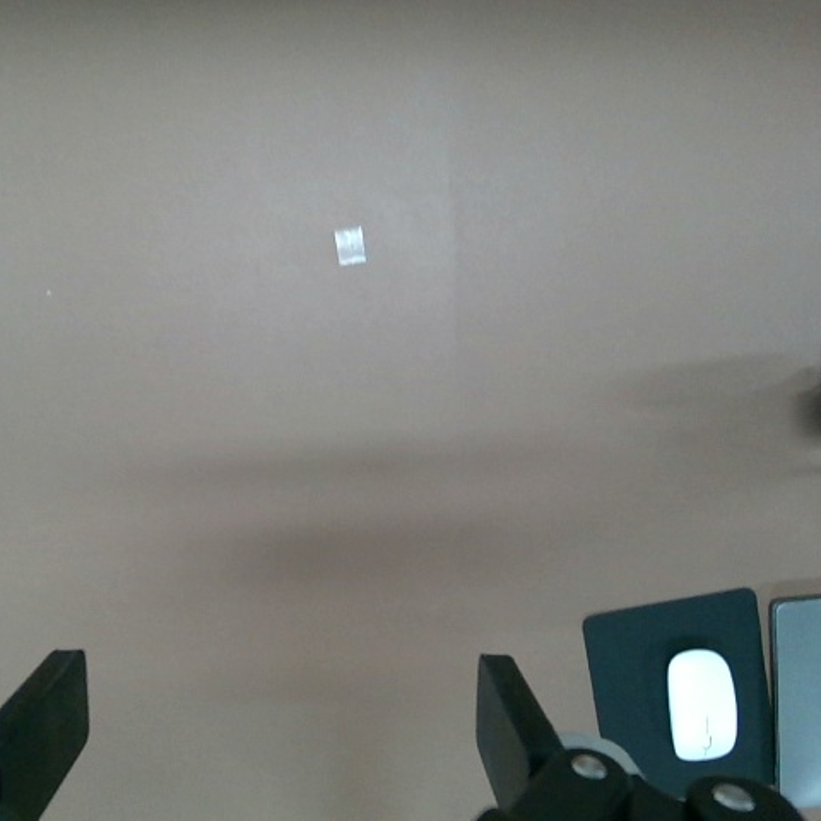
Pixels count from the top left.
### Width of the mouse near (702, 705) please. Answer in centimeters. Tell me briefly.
To fit around the mouse near (702, 705), the fingers should spread 6.1 centimeters.

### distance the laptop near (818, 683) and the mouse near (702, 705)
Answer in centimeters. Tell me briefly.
The Euclidean distance from the laptop near (818, 683) to the mouse near (702, 705) measures 11.1 centimeters.

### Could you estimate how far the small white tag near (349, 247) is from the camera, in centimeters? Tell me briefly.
The small white tag near (349, 247) sits 58.5 centimeters from the camera.

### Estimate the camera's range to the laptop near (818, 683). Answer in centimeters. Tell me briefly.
Relative to the camera, the laptop near (818, 683) sits at a depth of 61.9 centimeters.

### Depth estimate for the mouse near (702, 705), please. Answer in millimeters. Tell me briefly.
In camera coordinates, the mouse near (702, 705) has a depth of 620 millimeters.

